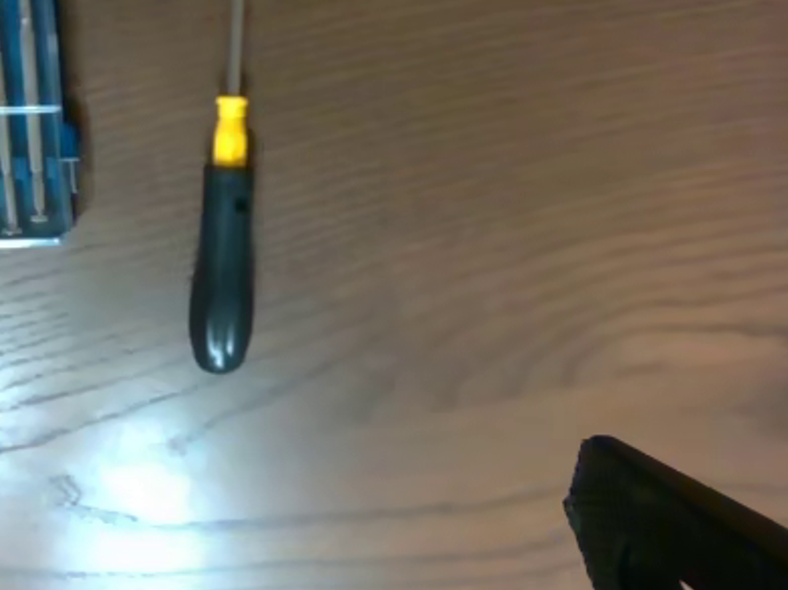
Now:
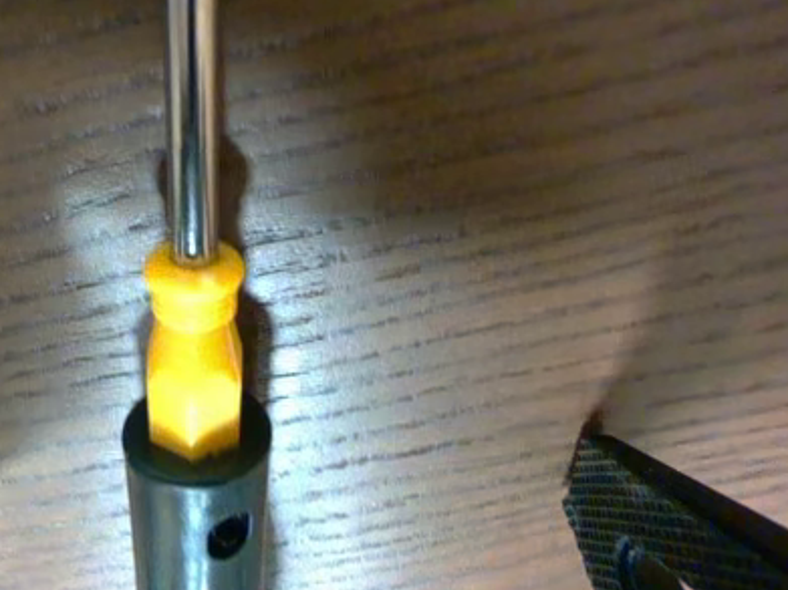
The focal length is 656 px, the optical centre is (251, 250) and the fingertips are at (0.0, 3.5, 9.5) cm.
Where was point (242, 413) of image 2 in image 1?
[247, 150]
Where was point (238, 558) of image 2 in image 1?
[244, 215]
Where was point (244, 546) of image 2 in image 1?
[247, 210]
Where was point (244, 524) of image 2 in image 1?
[247, 201]
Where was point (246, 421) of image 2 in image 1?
[249, 155]
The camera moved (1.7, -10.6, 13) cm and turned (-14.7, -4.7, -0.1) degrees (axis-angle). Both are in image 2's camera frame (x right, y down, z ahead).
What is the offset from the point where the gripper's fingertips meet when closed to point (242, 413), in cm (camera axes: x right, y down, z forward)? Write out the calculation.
Same point in image 1: (247, 150)
Lens distortion: small
Corrected for the turn = (247, 150) rotated by (14.7, 4.7, 0.1) degrees = (303, -34)
Shift in y = -34 − 413 = -447 px
Pixels from centre = -34 − 250 = -284 px
Depth = (focal length × move down − pixels from centre × move ahead) / shift = (656 × (-10.6) − (-284) × 13) / (-447) = (-6953.6 − (-3692)) / (-447) = -3261.6 / (-447) = 7.3 cm
Right of the camera = (x − centre x) × depth / focal length = (242 − 251) × 7.3 / 656 = -0.1 cm
Down from the camera = (y − centre y) × depth / focal length = (413 − 250) × 7.3 / 656 = 1.8 cm
Offset = (right, down, depth) − fingertips = (-0.1, 1.8, 7.3) − (0.0, 3.5, 9.5) = (-0.1, -1.7, -2.2) cm
Between the fingers? no
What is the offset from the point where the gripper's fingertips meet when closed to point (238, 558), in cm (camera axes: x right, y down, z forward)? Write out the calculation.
Same point in image 1: (244, 215)
Lens distortion: small
Corrected for the turn = (244, 215) rotated by (14.7, 4.7, 0.1) degrees = (299, 40)
Shift in y = 40 − 558 = -518 px
Pixels from centre = 40 − 250 = -210 px
Depth = (focal length × move down − pixels from centre × move ahead) / shift = (656 × (-10.6) − (-210) × 13) / (-518) = (-6953.6 − (-2730)) / (-518) = -4223.6 / (-518) = 8.2 cm
Right of the camera = (x − centre x) × depth / focal length = (238 − 251) × 8.2 / 656 = -0.2 cm
Down from the camera = (y − centre y) × depth / focal length = (558 − 250) × 8.2 / 656 = 3.8 cm
Offset = (right, down, depth) − fingertips = (-0.2, 3.8, 8.2) − (0.0, 3.5, 9.5) = (-0.2, 0.3, -1.3) cm
Between the fingers? yes
